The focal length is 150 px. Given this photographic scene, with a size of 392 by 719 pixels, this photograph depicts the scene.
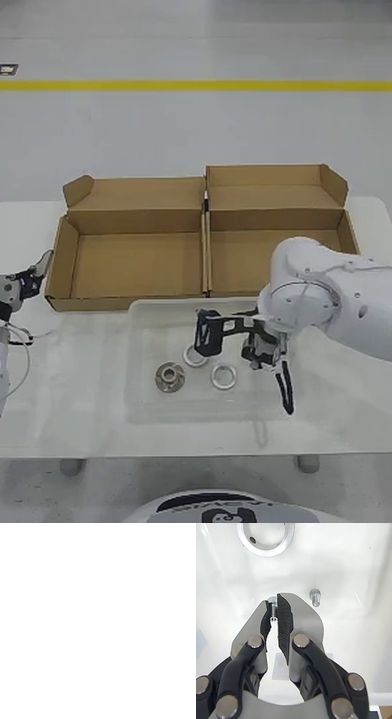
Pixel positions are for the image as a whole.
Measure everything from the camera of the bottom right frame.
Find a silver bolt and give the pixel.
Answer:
(273,607)

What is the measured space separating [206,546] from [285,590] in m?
0.093

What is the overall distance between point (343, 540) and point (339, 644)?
142 mm

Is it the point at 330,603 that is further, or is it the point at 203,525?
the point at 330,603

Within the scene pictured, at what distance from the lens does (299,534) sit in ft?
0.438

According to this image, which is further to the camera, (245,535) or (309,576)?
(309,576)

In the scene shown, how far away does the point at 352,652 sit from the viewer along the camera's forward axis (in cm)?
21.4

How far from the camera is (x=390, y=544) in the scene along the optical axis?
0.445 ft

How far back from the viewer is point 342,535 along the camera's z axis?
0.436ft

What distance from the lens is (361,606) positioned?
0.185 metres

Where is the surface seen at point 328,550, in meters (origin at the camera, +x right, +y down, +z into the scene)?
(0.032, -0.068, 0.142)

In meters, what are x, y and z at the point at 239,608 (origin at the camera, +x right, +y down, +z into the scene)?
(-0.074, -0.016, 0.199)

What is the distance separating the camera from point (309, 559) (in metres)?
0.149

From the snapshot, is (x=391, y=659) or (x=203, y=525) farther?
(x=391, y=659)

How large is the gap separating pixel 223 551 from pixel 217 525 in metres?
0.025

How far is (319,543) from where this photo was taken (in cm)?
13.8

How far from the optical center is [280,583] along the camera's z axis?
6.70 inches

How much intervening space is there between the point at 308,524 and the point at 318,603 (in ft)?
0.259
